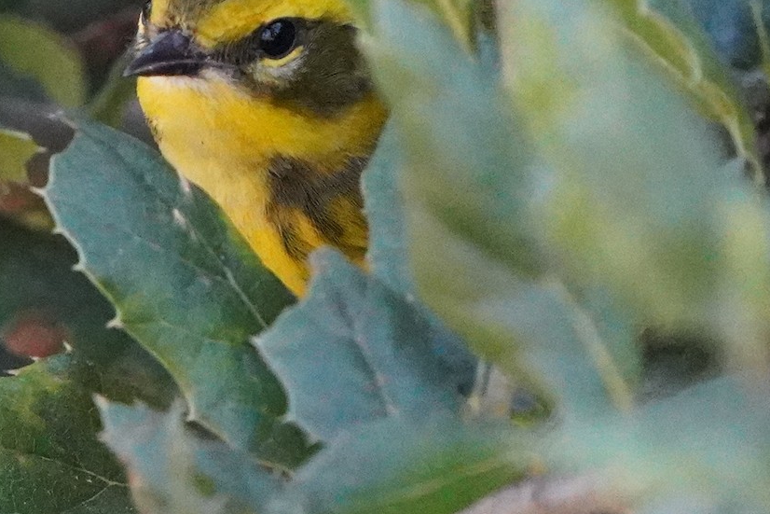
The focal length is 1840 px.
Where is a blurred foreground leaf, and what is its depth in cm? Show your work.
Location: (482, 218)
Edges: (378, 0), (572, 400)
Size in pixels = √((572 − 378)² + (400 − 0)²) = 445 px
Real size ≈ 4.7 cm
Distance = focal length × real size / size in pixels = 1840 × 4.7 / 445 = 19.4 cm
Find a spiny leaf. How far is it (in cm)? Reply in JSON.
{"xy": [602, 116], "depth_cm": 18.3}
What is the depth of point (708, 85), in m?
0.230
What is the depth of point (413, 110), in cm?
19.0
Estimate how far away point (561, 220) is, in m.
0.185
